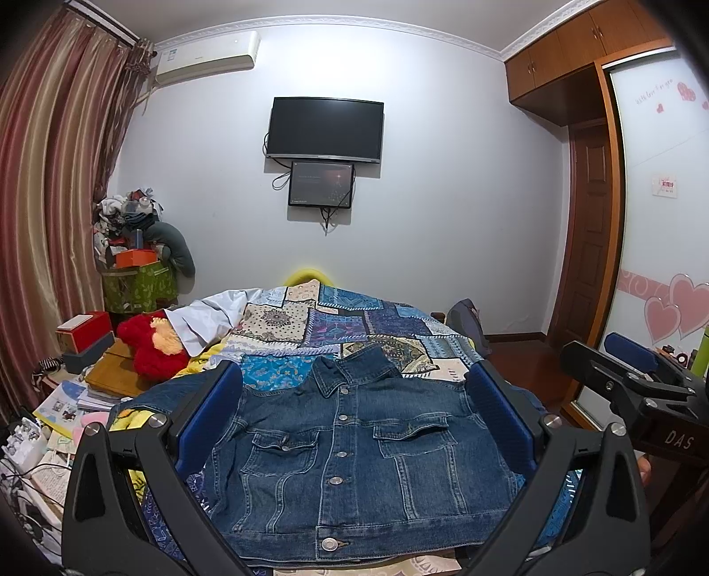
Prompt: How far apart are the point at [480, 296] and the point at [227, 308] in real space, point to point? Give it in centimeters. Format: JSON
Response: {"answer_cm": 179}

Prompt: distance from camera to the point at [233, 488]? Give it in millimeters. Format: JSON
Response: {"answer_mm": 293}

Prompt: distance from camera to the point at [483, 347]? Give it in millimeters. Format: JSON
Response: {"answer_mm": 1705}

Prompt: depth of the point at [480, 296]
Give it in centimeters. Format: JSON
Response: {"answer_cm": 197}

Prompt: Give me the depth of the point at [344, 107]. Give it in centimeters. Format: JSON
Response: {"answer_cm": 151}

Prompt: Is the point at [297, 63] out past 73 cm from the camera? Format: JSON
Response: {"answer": true}

